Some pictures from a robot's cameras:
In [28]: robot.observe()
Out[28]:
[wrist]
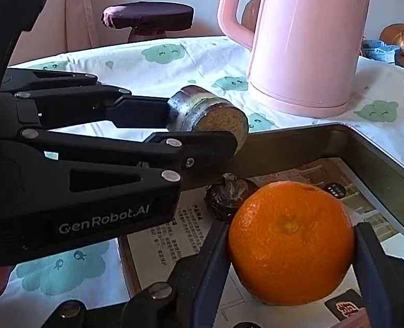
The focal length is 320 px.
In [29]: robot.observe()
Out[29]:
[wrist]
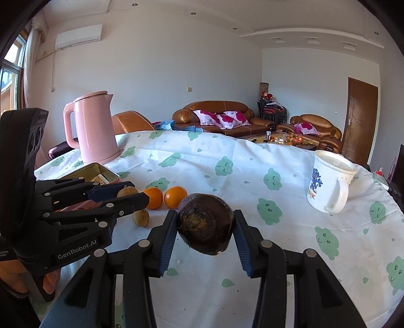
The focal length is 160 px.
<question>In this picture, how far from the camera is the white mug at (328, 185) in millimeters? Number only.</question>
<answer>203</answer>
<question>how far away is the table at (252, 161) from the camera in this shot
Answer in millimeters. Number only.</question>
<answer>363</answer>
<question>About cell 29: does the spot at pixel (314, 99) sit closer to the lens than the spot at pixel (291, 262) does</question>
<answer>Nope.</answer>
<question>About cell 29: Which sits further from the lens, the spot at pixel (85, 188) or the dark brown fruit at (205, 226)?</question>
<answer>spot at pixel (85, 188)</answer>
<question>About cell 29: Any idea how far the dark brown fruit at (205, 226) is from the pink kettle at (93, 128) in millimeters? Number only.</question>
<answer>461</answer>
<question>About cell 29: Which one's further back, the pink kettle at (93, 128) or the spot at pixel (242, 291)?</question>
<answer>pink kettle at (93, 128)</answer>
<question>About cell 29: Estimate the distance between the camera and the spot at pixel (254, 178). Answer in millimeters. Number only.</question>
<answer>342</answer>
